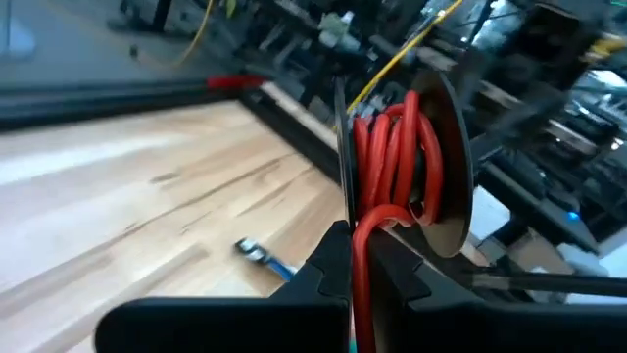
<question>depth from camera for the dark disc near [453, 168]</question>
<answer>About 10.3 cm</answer>
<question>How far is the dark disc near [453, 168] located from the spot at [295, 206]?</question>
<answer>About 34.7 cm</answer>
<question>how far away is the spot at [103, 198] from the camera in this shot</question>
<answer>About 28.9 cm</answer>
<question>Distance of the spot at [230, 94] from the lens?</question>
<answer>About 56.1 cm</answer>
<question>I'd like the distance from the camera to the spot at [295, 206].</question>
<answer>About 44.0 cm</answer>
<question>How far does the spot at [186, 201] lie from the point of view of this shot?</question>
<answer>About 34.0 cm</answer>
